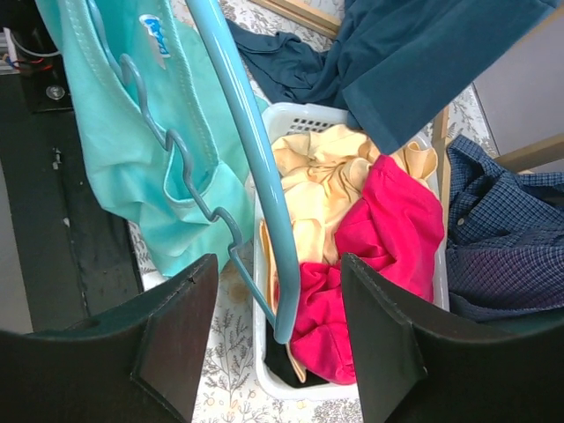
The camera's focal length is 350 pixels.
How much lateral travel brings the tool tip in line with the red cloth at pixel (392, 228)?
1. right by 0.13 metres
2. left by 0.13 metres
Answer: 1. right by 0.13 metres
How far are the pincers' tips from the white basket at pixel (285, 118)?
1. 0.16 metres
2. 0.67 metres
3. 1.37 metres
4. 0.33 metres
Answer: 4. 0.33 metres
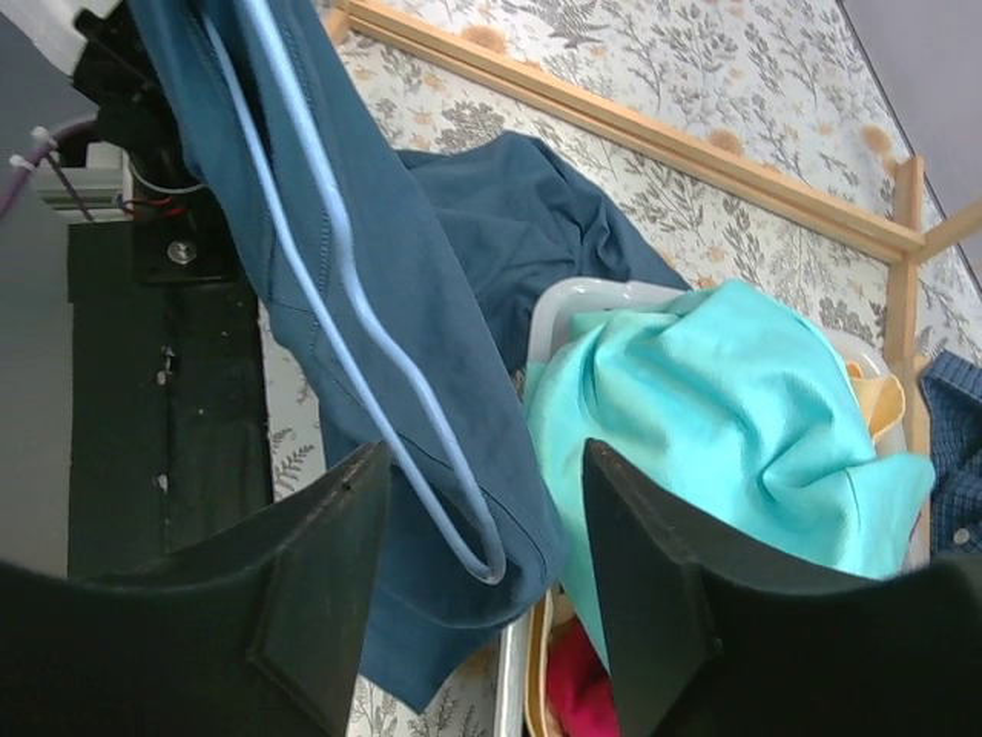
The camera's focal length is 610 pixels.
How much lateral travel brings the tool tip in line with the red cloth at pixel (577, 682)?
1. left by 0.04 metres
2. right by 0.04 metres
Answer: 2. right by 0.04 metres
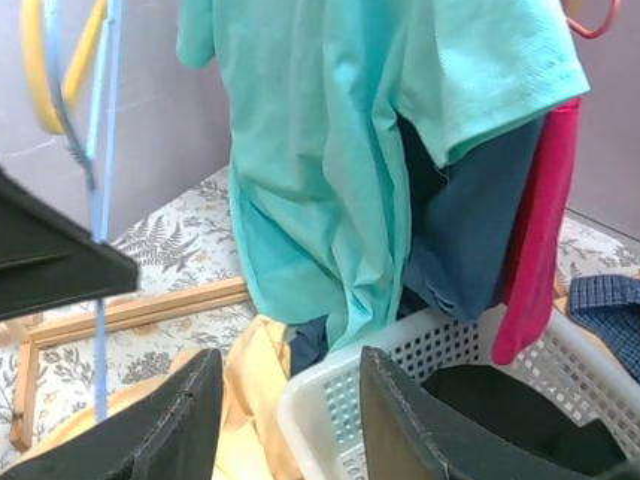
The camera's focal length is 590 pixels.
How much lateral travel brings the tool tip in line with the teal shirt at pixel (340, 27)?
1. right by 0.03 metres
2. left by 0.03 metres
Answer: 1. right by 0.03 metres
